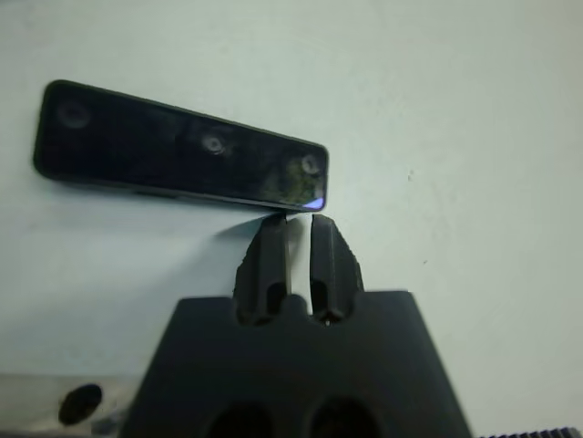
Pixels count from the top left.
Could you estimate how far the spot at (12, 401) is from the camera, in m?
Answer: About 0.072m.
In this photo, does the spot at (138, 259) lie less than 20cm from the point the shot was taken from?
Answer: yes
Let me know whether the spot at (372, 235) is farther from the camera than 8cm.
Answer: yes
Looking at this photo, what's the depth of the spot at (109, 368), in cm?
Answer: Its depth is about 8.4cm.
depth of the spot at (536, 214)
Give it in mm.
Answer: It's about 203mm away.
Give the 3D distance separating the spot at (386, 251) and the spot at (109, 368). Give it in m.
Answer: roughly 0.120m
